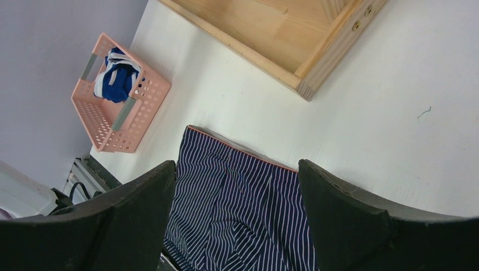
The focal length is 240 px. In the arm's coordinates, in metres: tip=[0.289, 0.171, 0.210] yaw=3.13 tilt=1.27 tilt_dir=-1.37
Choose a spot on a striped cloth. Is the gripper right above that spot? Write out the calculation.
Striped cloth: pixel (238, 228)
Where the gripper would land: (327, 189)
Error right in the picture ≈ -0.131 m
Error up in the picture ≈ -0.050 m
Picture right, in the arm's axes = (cos(yaw), sin(yaw)) = (cos(3.13), sin(3.13)) = (-1.000, 0.012)
Picture up, in the arm's axes = (-sin(yaw), cos(yaw)) = (-0.012, -1.000)
Move = error right · picture right + error up · picture up = -0.131 · (-1.000, 0.012) + (-0.050) · (-0.012, -1.000) = (0.132, 0.048) m
New position = tip + move = (0.289, 0.171) + (0.132, 0.048) = (0.421, 0.219) m
Distance to move = √(0.132² + 0.048²) = 0.140 m
Lined up (within 0.02 m)? 0.140 ≥ 0.02, so no
